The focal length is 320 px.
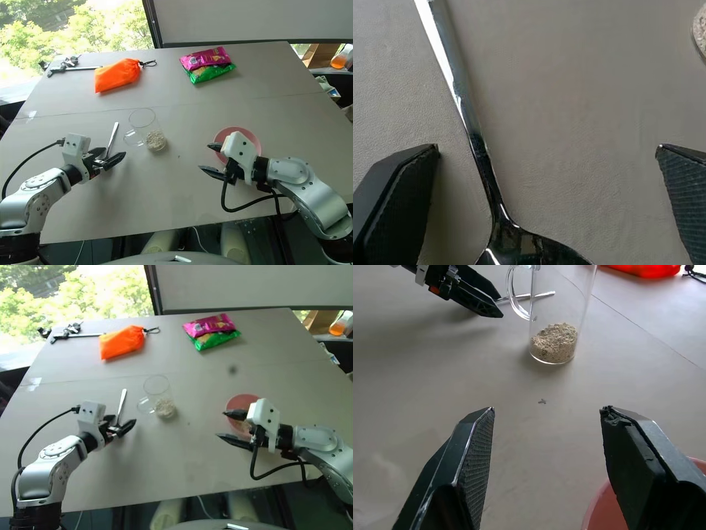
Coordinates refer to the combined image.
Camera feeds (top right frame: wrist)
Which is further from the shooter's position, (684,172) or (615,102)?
(615,102)

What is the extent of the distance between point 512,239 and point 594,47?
0.083 meters

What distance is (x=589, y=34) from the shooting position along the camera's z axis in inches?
5.17

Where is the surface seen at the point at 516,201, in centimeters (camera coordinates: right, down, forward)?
(-0.4, 2.2, 10.1)

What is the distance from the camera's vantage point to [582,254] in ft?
0.321

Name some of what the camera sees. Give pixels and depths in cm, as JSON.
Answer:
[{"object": "spoon", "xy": [471, 128], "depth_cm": 10.5}]

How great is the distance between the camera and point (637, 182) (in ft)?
0.355

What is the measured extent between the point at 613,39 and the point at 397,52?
8.6 cm

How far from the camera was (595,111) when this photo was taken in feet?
0.384

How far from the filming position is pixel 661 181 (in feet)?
0.360

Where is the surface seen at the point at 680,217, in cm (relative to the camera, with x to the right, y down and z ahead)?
(4.3, 2.4, 9.0)

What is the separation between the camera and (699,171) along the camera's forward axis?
80 millimetres

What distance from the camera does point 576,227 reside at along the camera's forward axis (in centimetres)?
10.0

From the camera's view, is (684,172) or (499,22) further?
(499,22)

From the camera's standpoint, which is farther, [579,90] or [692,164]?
[579,90]

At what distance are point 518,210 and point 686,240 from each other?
49mm

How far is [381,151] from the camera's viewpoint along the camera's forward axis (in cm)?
9.9
